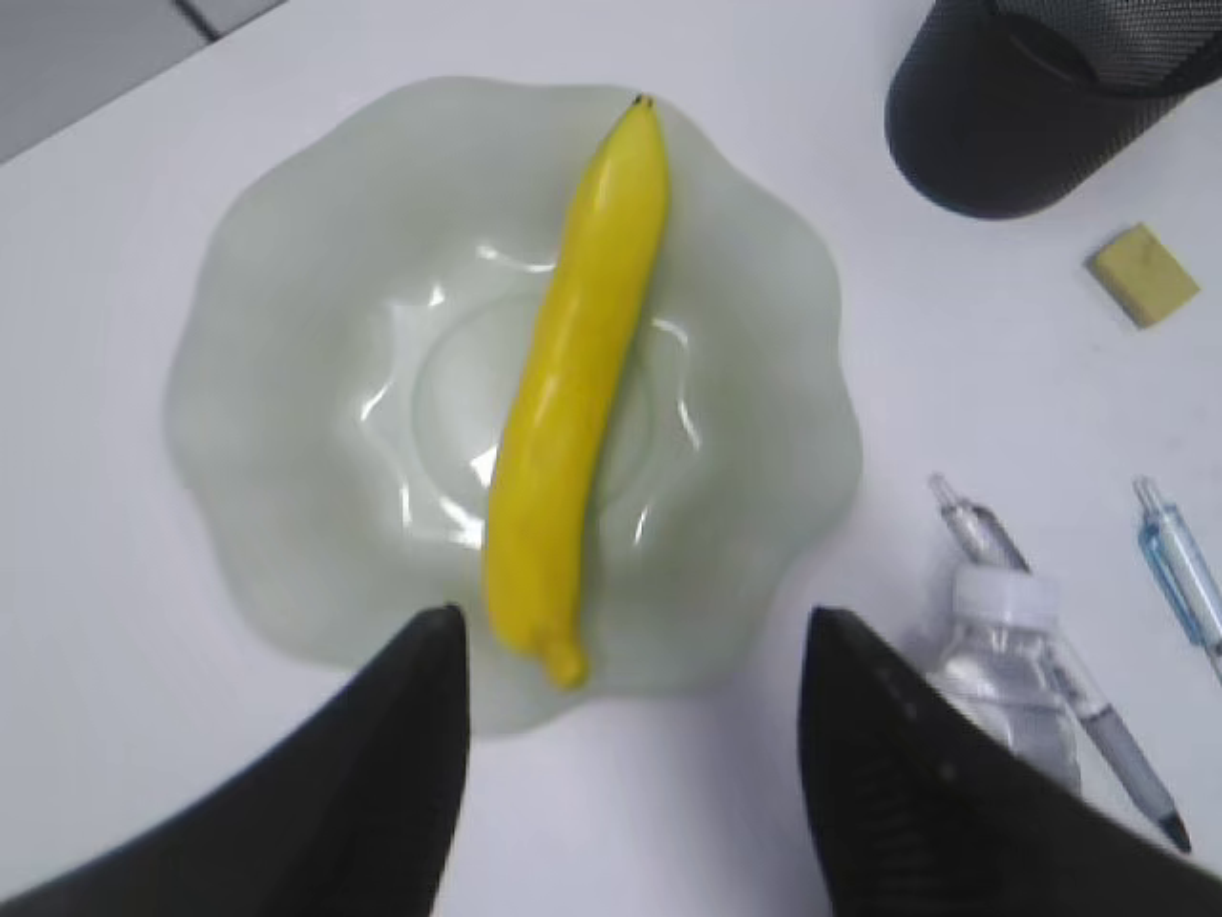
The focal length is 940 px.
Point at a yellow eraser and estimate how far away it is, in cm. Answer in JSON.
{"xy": [1138, 272], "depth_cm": 33.9}
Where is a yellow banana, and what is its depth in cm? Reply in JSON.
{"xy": [617, 211], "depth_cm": 30.6}
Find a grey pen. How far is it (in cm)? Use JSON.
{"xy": [978, 530], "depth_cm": 34.2}
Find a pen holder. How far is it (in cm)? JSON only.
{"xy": [1016, 96], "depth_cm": 27.9}
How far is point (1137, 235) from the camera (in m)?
0.340
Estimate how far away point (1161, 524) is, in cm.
33.3
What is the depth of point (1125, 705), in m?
0.335
